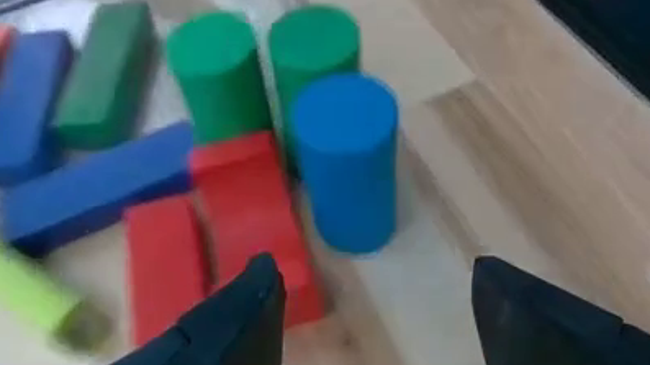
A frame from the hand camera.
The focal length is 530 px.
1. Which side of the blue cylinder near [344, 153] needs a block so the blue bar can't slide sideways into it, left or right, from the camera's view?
left
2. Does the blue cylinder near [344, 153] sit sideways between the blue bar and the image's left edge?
no
